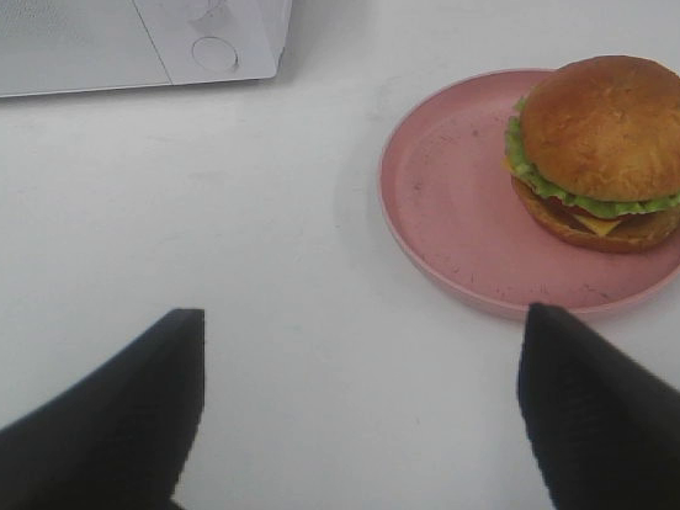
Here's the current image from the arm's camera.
Q1. If the camera rolled a half turn around its lens axis, which side of the image would the burger be on, left or right?
1) left
2) right
A1. 1

Q2. From the camera's view, which of the two is not the leftmost: the burger or the round button near (216, 54)?
1) the round button
2) the burger
A2. 2

Q3. Which statement about distance from the camera is true: the round button near (216, 54) is nearer or the burger is nearer?
1) the burger is nearer
2) the round button is nearer
A3. 1

Q4. If you guide a person facing the camera toward the round button near (216, 54) by clock directions, with 12 straight ahead, is it closer to 3 o'clock or 9 o'clock?
1) 3 o'clock
2) 9 o'clock
A4. 1

Q5. If the two were slid sideways, each keeping its distance from the camera, until they overlapped in the picture, which of the round button near (216, 54) or the burger would be partly hidden?
1) the round button
2) the burger
A5. 1

